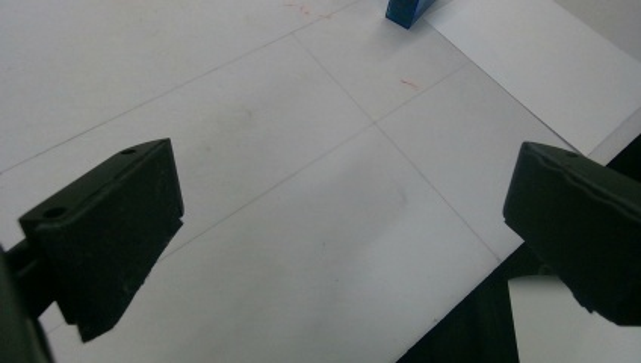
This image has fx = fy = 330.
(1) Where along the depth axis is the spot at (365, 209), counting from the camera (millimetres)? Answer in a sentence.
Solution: The distance between the lens and the spot at (365, 209) is 182 millimetres.
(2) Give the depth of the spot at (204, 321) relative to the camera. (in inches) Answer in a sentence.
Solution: In this image, the depth of the spot at (204, 321) is roughly 6.0 inches.
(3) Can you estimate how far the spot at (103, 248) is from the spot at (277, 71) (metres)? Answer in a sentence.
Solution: The 3D distance between the spot at (277, 71) and the spot at (103, 248) comes to 0.177 metres.
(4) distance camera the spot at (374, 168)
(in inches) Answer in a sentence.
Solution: Relative to the camera, the spot at (374, 168) sits at a depth of 7.6 inches.
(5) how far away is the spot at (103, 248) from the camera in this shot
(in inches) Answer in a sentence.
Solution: The spot at (103, 248) is at a depth of 2.4 inches.
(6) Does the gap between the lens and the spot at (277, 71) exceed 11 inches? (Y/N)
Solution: N
